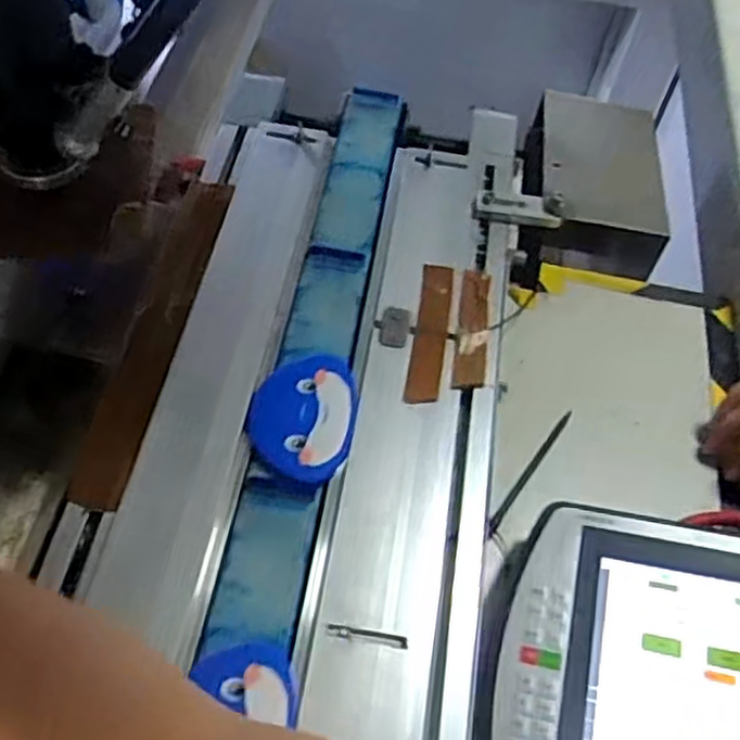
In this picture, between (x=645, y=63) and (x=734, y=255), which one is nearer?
(x=734, y=255)

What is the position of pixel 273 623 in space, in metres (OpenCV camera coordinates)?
(-0.055, 0.145, 0.446)

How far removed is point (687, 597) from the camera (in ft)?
1.450

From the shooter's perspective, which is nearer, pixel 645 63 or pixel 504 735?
pixel 504 735

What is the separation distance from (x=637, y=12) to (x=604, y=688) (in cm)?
105.5

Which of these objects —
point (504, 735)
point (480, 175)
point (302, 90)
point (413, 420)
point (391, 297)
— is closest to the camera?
point (504, 735)

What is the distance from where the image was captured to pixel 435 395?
534mm

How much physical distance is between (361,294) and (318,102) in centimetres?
94.5

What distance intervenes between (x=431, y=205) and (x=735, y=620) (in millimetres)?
375

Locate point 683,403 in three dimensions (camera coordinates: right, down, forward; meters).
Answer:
(0.237, 0.025, 0.589)

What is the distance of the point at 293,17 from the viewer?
4.143 feet

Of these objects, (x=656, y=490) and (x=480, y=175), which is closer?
(x=656, y=490)

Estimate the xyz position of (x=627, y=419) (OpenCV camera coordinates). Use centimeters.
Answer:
(19.3, 3.7, 58.4)

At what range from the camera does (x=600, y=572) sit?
45.7cm

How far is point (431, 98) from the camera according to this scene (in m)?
1.393

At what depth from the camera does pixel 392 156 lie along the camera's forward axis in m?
0.673

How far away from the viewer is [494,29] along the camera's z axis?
124.1 cm

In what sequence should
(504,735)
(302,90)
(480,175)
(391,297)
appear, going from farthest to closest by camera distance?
(302,90)
(480,175)
(391,297)
(504,735)

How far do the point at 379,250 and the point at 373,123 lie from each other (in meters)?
0.163

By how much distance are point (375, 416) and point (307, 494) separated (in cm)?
7.1

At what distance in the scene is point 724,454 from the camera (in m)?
0.549

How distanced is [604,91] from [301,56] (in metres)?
0.517

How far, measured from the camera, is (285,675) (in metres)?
0.429
